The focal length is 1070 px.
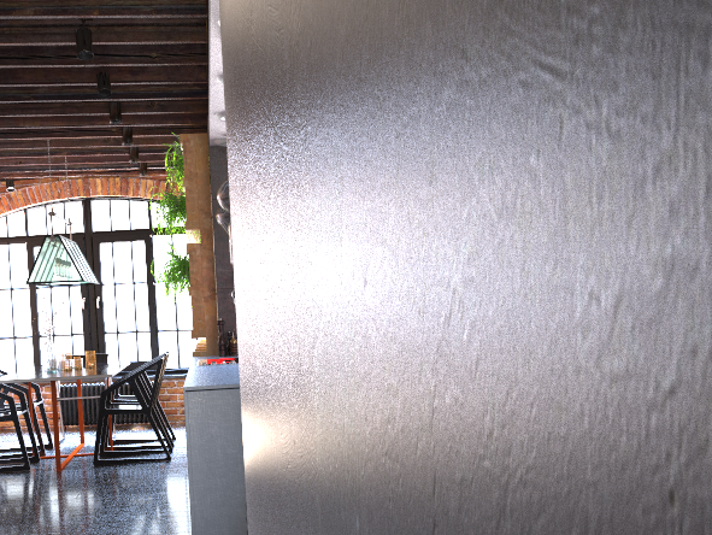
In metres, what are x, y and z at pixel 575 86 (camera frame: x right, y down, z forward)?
(0.04, -0.04, 0.21)

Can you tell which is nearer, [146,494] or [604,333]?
[604,333]

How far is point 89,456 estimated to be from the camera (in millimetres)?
9000

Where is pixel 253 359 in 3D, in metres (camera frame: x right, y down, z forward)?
(-0.19, 0.17, 1.93)

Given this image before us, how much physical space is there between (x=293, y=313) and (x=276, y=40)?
0.83 ft

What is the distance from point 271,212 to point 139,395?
24.7ft

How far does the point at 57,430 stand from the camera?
8.23 meters

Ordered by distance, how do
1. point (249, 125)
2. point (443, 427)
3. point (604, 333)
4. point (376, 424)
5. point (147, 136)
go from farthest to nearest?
1. point (147, 136)
2. point (249, 125)
3. point (376, 424)
4. point (443, 427)
5. point (604, 333)

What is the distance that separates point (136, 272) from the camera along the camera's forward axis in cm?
4783

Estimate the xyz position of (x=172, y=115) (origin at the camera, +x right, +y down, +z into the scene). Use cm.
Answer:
(-139, -115, 824)

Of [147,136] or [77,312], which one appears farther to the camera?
[77,312]

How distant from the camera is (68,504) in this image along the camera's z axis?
678 centimetres

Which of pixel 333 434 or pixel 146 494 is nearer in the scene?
pixel 333 434

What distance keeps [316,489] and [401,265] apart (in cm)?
44

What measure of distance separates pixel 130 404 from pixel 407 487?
8774 mm

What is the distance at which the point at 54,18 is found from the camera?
5551 millimetres

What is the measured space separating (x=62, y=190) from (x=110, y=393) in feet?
10.7

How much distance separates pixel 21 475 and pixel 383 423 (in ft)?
26.9

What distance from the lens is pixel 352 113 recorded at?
1.73 feet

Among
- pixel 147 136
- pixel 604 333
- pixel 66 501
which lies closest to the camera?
pixel 604 333

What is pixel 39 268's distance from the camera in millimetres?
8651

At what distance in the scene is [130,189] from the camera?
1125cm

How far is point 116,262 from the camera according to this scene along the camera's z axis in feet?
156
